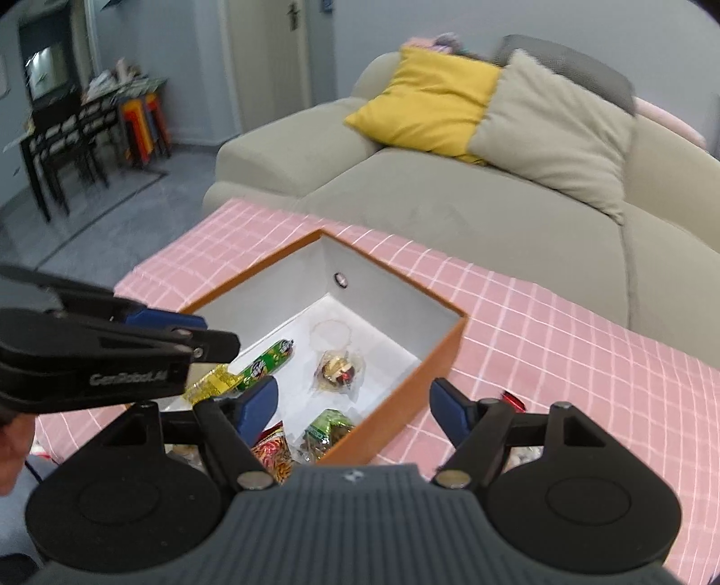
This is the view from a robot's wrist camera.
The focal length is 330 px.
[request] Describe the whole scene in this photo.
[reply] A black gripper device reaches over a table with a pink checked cloth, where an open box holds several small wrapped items. Behind it is a light-coloured sofa with yellow, beige and grey cushions. Further back on the left are a door and a table with dark chairs on a shiny floor.
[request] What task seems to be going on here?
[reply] Moving wrapped snacks with a gripper
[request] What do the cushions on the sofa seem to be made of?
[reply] They seem to be made of fabric.
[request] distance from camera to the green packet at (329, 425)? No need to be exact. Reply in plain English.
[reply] 30 centimeters, roughly.
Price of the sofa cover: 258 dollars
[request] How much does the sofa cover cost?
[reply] 258 dollars
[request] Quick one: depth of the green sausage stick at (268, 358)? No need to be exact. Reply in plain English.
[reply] Around 38 centimeters.
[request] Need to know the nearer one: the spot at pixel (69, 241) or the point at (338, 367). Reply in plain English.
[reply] The point at (338, 367) is nearer the lens.
